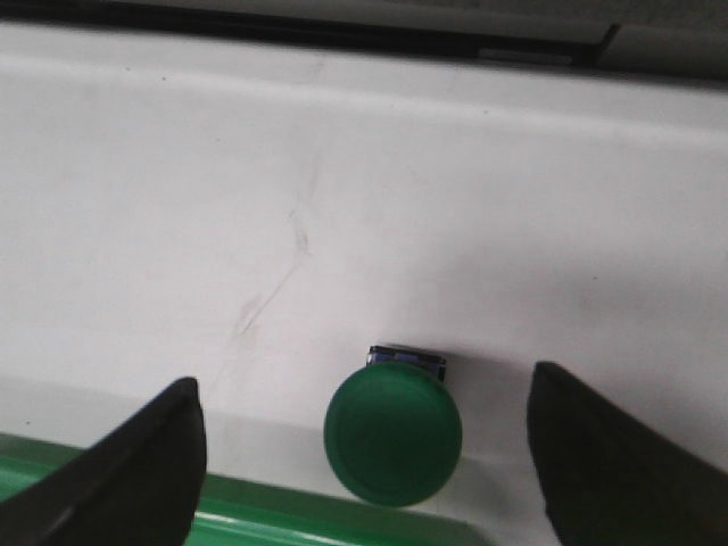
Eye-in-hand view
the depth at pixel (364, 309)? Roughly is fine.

~24 cm

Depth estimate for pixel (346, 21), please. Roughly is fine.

~24 cm

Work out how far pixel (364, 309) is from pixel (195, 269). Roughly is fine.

~8 cm

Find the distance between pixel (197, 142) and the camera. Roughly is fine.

~25 cm

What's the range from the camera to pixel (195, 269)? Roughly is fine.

~25 cm

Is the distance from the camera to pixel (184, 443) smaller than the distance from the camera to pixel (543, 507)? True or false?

true

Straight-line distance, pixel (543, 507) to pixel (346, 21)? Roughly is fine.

~22 cm

